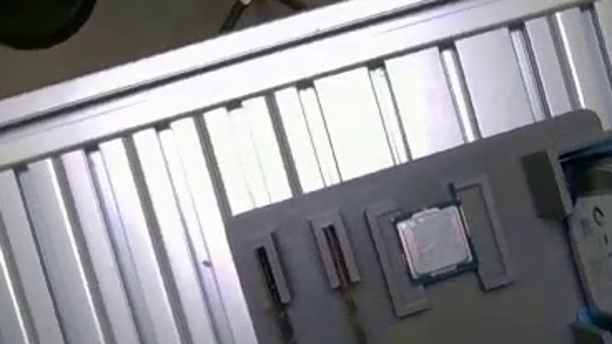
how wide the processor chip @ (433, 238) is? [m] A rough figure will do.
0.03 metres.
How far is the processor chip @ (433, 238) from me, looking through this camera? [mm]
336 millimetres.
